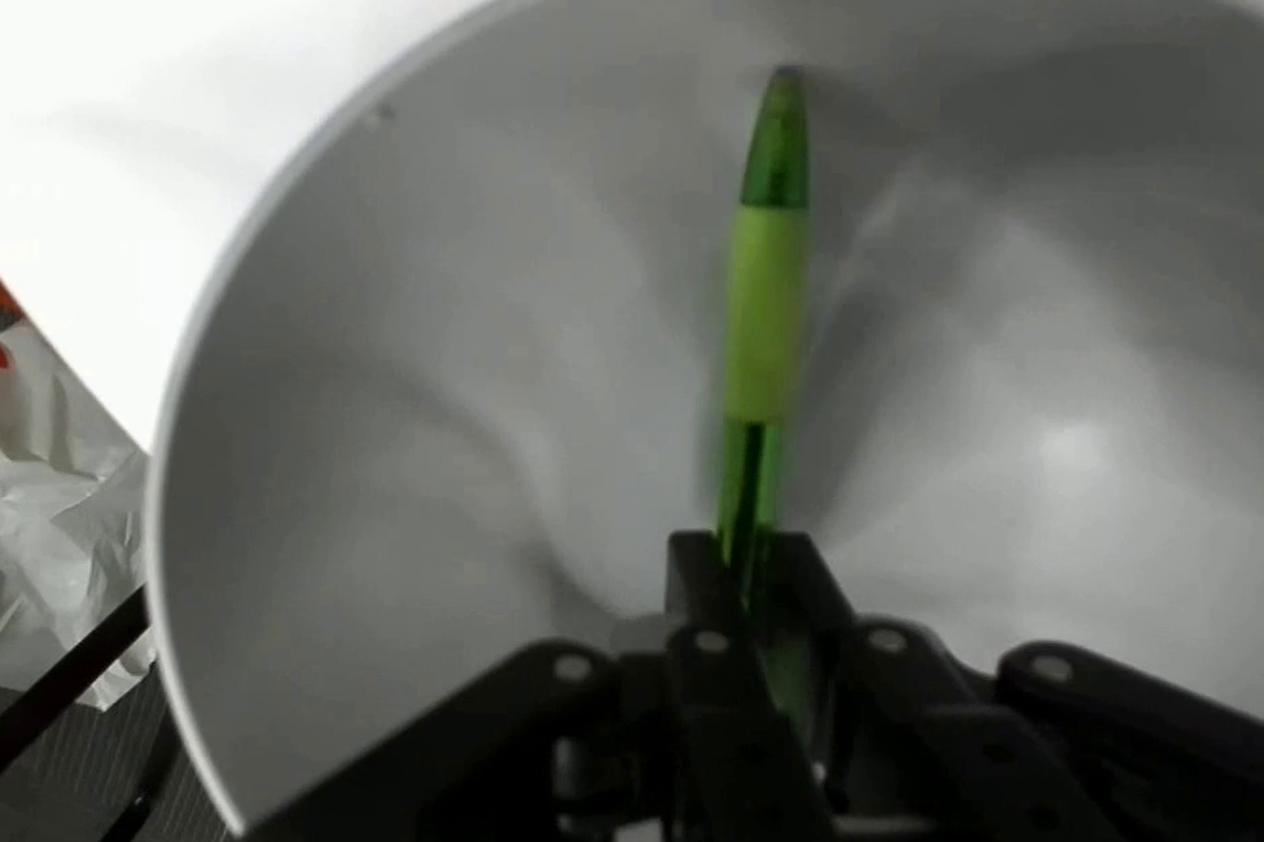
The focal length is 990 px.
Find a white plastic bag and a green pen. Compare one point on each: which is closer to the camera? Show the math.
White plastic bag: at (25, 541), depth ≈ 80.9 cm
Green pen: at (767, 311), depth ≈ 14.7 cm
Comparison: 14.7 < 80.9
Answer: green pen
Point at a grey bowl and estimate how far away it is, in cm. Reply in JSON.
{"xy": [333, 445], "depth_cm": 14.3}
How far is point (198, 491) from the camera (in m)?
0.12
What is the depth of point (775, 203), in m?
0.14
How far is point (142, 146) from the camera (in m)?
0.18
